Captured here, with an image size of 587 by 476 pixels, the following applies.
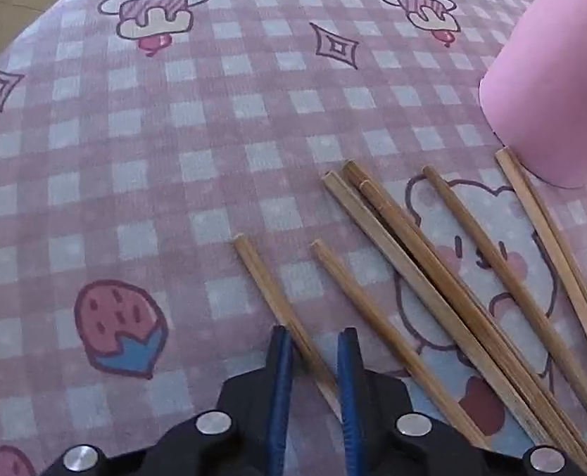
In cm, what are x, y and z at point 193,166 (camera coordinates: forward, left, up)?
(14.2, 3.3, 2.4)

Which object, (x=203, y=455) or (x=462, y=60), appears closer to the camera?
(x=203, y=455)

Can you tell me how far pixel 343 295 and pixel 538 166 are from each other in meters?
0.115

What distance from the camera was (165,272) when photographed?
0.411 ft

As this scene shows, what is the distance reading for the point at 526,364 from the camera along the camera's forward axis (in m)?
0.132

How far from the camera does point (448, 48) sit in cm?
20.4

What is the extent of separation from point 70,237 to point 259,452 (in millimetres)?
93

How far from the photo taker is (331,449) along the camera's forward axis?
112 mm

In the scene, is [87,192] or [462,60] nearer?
[87,192]

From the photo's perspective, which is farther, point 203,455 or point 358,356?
point 358,356

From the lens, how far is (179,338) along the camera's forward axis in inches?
4.64

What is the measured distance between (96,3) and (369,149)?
0.479 feet

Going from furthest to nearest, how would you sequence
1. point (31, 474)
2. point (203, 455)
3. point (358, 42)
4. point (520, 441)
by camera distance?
1. point (358, 42)
2. point (520, 441)
3. point (31, 474)
4. point (203, 455)

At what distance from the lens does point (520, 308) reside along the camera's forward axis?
14.4 cm

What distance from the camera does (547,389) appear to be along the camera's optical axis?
0.131 metres

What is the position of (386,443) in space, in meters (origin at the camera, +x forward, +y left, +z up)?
(0.073, -0.017, -0.038)

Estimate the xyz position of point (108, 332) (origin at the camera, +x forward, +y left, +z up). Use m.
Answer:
(0.114, 0.053, -0.027)

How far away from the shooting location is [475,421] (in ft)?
0.403

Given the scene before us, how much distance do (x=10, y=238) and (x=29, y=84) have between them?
0.068 metres

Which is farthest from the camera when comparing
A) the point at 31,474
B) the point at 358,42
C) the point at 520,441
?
the point at 358,42

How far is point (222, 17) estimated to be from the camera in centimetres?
17.9

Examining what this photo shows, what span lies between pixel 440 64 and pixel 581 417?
0.173 m

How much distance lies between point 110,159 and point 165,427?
0.287ft
